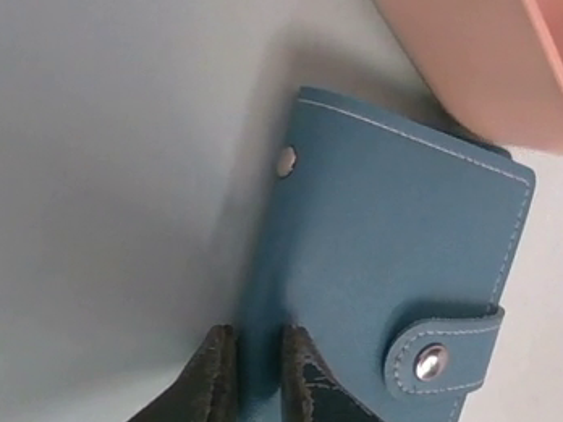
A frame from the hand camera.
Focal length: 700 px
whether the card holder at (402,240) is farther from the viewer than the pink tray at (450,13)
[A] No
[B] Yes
B

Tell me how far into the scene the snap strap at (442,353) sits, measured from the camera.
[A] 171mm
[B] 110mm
A

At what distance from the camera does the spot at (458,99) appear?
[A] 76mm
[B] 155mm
B

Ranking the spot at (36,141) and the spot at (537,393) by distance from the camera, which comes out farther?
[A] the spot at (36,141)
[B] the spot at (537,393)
B

